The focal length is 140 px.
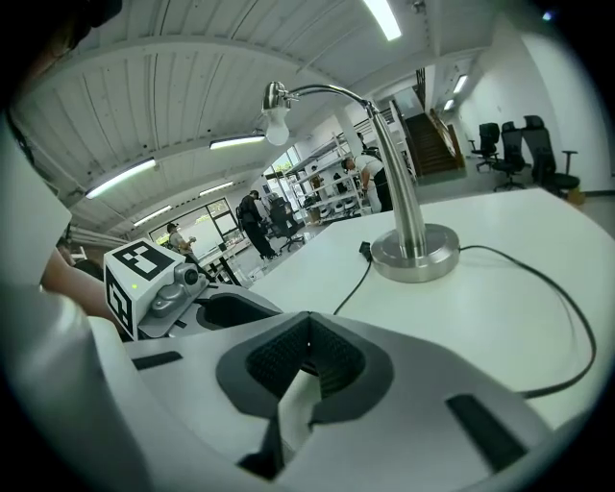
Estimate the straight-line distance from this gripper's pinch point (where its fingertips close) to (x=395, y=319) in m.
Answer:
0.124

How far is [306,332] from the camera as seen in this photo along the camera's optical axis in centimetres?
9.3

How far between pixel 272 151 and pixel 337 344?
510.9 centimetres

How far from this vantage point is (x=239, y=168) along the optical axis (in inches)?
160.79

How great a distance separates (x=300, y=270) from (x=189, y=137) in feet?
10.847

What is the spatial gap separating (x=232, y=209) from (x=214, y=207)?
718 mm

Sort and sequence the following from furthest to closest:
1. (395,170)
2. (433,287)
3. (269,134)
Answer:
(269,134) > (395,170) > (433,287)

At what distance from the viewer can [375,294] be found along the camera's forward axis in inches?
7.75

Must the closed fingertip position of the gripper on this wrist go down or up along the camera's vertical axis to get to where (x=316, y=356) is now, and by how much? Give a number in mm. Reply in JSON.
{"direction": "down", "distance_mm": 29}

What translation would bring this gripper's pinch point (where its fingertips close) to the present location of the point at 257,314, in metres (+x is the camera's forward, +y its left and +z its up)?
(0.045, 0.052, -0.030)

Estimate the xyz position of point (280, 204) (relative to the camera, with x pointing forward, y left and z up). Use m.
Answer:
(3.067, 0.611, 0.837)

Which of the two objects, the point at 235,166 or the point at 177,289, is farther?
the point at 235,166

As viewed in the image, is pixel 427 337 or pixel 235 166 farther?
pixel 235 166

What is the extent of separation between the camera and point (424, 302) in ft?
0.475

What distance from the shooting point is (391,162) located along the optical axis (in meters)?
0.175

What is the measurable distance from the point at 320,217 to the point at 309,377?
383.6 cm

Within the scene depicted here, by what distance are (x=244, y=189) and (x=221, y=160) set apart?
5.820 feet

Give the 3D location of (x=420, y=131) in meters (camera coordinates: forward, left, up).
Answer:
(2.997, -3.294, 3.282)

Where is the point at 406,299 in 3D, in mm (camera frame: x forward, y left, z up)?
(162, -129, -74)

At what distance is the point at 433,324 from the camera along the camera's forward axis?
115 millimetres

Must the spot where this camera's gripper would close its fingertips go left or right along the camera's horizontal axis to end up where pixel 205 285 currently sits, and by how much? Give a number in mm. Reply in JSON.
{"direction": "left", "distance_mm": 124}

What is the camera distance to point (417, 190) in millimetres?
2634

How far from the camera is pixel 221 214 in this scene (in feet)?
16.205

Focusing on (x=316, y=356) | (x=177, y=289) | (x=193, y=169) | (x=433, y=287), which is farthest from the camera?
(x=193, y=169)

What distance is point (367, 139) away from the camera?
12.108 feet

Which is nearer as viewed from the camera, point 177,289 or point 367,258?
point 177,289

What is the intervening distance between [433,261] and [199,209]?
6.214m
